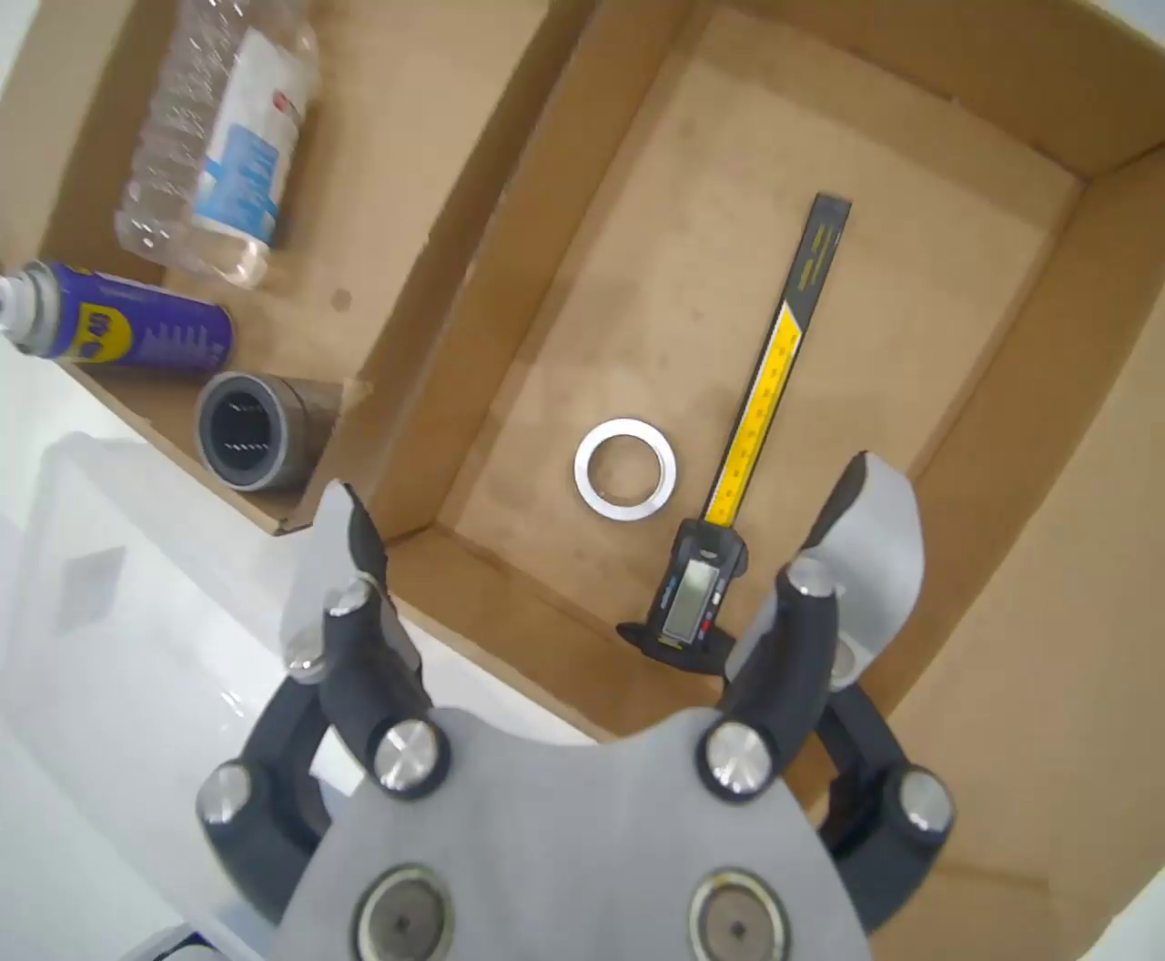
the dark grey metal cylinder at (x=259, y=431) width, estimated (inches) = 2.3
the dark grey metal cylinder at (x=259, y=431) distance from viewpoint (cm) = 19.4
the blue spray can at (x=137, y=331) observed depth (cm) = 20.1
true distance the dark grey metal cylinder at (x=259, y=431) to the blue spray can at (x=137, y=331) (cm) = 9.0
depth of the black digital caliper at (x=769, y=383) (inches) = 8.0
